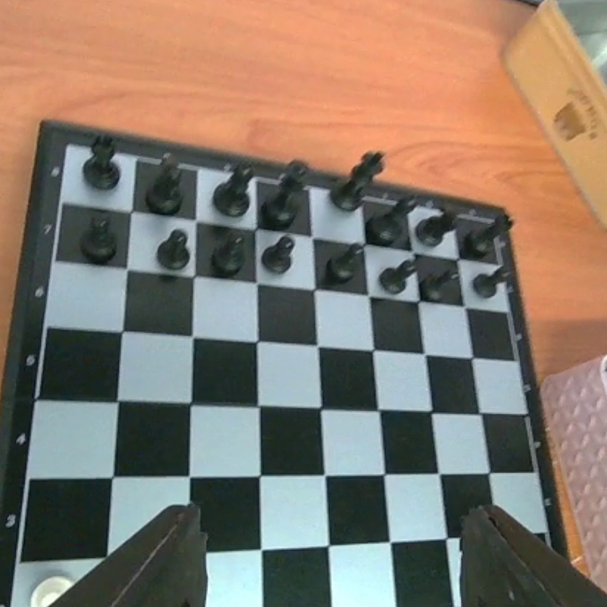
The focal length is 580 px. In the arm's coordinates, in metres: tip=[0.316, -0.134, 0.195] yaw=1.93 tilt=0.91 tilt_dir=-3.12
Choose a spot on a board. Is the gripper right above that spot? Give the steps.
Board: at (333, 420)
Spot straight below the gripper: (181, 565)
Offset right in the picture ≈ 0.067 m
Offset up in the picture ≈ 0.067 m
Picture right, in the arm's axes = (cos(yaw), sin(yaw)) = (cos(1.93), sin(1.93)) = (-0.352, 0.936)
Picture up, in the arm's axes = (-sin(yaw), cos(yaw)) = (-0.936, -0.352)
Move = offset right × picture right + offset up × picture up = 0.067 × (-0.352, 0.936) + 0.067 × (-0.936, -0.352) = (-0.086, 0.039) m
Target = tip + move = (0.316, -0.134) + (-0.086, 0.039) = (0.230, -0.095) m
Length of the move = √((-0.086)² + 0.039²) = 0.094 m
Lined up (within 0.02 m)? 0.094 ≥ 0.02, so no
